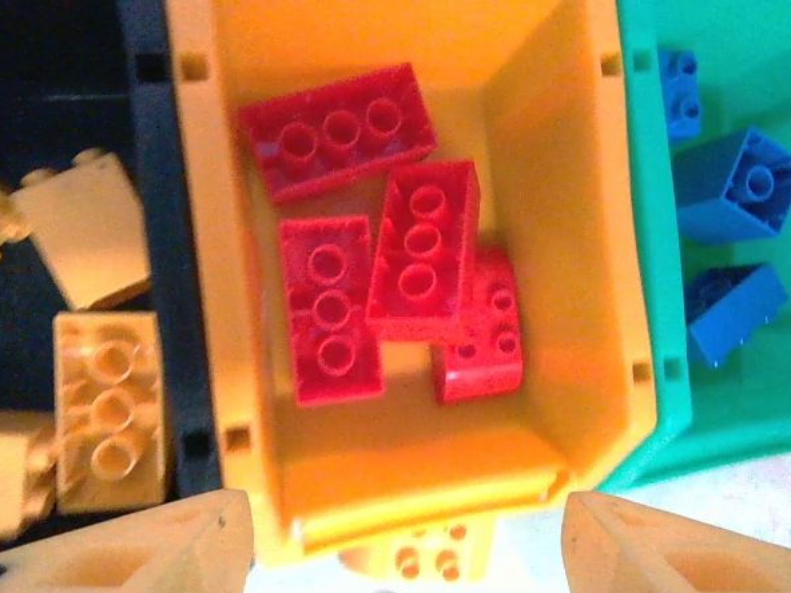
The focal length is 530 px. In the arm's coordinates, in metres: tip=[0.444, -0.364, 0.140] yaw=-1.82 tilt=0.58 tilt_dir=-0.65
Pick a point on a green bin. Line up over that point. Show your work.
Green bin: pixel (775, 55)
Spot straight below the gripper: (343, 408)
Error right in the image ≈ 0.171 m
Error up in the image ≈ 0.139 m
Image right, in the arm's axes = (cos(yaw), sin(yaw)) = (cos(-1.82), sin(-1.82)) = (-0.247, -0.969)
Image up, in the arm's axes = (-sin(yaw), cos(yaw)) = (0.969, -0.247)
Move = error right · image right + error up · image up = 0.171 · (-0.247, -0.969) + 0.139 · (0.969, -0.247) = (0.092, -0.200) m
Goal = tip + move = (0.444, -0.364) + (0.092, -0.200) = (0.536, -0.564) m
Distance to move = √(0.092² + (-0.200)²) = 0.220 m
Lined up to begin with (within 0.02 m)? 0.220 ≥ 0.02, so no
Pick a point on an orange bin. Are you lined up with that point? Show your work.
Orange bin: pixel (218, 267)
Spot straight below the gripper: (343, 408)
Error right in the image ≈ -0.037 m
Error up in the image ≈ 0.042 m
Image right, in the arm's axes = (cos(yaw), sin(yaw)) = (cos(-1.82), sin(-1.82)) = (-0.247, -0.969)
Image up, in the arm's axes = (-sin(yaw), cos(yaw)) = (0.969, -0.247)
Move = error right · image right + error up · image up = -0.037 · (-0.247, -0.969) + 0.042 · (0.969, -0.247) = (0.050, 0.025) m
Goal = tip + move = (0.444, -0.364) + (0.050, 0.025) = (0.494, -0.339) m
Distance to move = √(0.050² + 0.025²) = 0.056 m
Lined up (within 0.02 m)? 0.056 ≥ 0.02, so no
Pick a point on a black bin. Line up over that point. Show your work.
Black bin: pixel (54, 68)
Spot straight below the gripper: (343, 408)
Error right in the image ≈ -0.094 m
Error up in the image ≈ 0.111 m
Image right, in the arm's axes = (cos(yaw), sin(yaw)) = (cos(-1.82), sin(-1.82)) = (-0.247, -0.969)
Image up, in the arm's axes = (-sin(yaw), cos(yaw)) = (0.969, -0.247)
Move = error right · image right + error up · image up = -0.094 · (-0.247, -0.969) + 0.111 · (0.969, -0.247) = (0.131, 0.064) m
Goal = tip + move = (0.444, -0.364) + (0.131, 0.064) = (0.575, -0.300) m
Distance to move = √(0.131² + 0.064²) = 0.146 m
Lined up to begin with (within 0.02 m)? 0.146 ≥ 0.02, so no
